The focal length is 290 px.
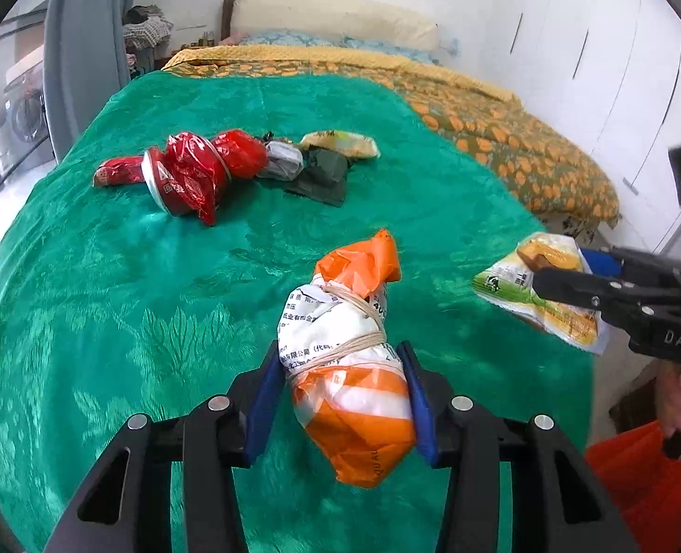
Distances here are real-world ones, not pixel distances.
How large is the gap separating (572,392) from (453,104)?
841mm

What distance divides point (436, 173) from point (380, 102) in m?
0.299

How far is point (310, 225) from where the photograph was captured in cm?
22.1

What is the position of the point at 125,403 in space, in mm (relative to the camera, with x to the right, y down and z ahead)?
(-113, 66, 108)

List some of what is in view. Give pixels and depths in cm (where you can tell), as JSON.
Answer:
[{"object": "orange bag", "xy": [633, 478]}, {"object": "red wrappers", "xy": [189, 174], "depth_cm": 18.7}, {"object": "green bedspread", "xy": [156, 295], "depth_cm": 15.6}, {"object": "dark packet", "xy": [320, 179], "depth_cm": 25.4}]

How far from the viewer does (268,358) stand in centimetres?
10.3

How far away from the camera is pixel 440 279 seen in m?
0.202

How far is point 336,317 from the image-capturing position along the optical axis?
10.7cm

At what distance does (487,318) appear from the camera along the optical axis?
184mm

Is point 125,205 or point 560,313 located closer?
point 560,313

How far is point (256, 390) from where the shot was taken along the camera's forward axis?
0.084 m

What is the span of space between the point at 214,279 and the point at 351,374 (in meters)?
0.121

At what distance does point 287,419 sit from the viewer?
0.123m

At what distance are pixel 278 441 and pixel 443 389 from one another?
80 mm

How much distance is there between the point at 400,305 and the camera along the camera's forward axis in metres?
0.180

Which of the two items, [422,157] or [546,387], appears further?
[422,157]

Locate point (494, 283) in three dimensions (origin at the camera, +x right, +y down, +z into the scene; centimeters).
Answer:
(8.7, 0.4, 14.5)

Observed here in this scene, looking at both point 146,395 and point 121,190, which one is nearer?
point 146,395
